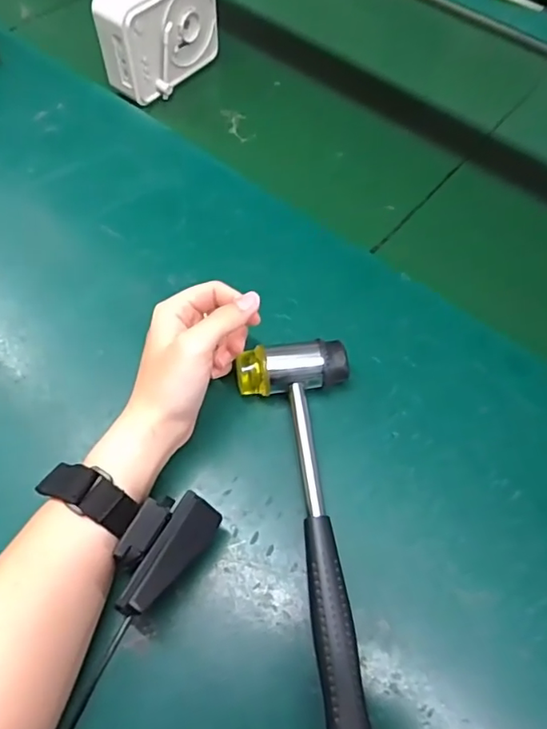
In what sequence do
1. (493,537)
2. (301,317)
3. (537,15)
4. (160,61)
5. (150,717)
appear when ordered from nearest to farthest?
(150,717) < (493,537) < (301,317) < (160,61) < (537,15)

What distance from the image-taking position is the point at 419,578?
336mm

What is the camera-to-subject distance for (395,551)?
1.124ft

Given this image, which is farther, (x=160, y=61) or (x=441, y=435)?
(x=160, y=61)

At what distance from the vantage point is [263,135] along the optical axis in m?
0.548

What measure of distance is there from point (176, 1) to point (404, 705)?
0.605 m

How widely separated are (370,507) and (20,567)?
0.688 ft

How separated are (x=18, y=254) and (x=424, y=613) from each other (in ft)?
1.340

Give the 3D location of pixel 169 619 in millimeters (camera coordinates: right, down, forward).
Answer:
(-63, 154, 326)

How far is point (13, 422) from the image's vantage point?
15.58 inches

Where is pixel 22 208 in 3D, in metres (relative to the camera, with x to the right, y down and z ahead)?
(-0.216, -0.135, 0.471)

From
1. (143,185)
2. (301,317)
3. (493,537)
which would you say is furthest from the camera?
(143,185)

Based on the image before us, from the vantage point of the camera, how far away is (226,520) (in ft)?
1.160

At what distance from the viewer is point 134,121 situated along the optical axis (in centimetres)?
53.4

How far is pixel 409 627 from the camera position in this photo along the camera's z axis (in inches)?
12.74

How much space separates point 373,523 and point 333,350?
0.120 metres

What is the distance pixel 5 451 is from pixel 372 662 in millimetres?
282

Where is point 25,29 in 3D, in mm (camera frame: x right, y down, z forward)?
(-281, -379, 619)

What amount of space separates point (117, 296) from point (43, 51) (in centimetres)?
35.5

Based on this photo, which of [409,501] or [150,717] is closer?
[150,717]

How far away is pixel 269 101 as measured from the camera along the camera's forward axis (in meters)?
0.578

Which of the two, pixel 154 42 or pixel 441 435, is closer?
pixel 441 435

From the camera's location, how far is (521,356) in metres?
0.403
